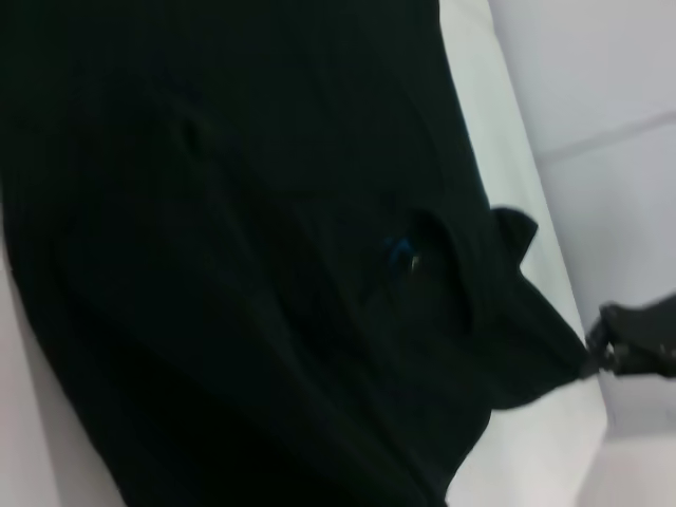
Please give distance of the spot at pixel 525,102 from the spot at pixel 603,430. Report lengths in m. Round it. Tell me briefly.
roughly 0.47 m

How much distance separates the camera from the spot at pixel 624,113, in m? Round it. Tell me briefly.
Approximately 0.90 m.

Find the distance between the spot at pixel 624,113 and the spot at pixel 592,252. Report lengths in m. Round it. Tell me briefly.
Roughly 0.20 m.

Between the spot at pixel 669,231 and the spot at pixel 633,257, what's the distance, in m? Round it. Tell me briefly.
I'd say 0.06 m.

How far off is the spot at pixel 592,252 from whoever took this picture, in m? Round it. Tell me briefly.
The spot at pixel 592,252 sits about 0.94 m away.

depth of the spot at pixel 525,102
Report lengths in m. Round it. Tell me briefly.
Around 0.96 m.

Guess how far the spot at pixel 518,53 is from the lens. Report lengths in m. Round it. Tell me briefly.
Roughly 0.96 m from the viewpoint.

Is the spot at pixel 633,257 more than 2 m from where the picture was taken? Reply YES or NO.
NO.

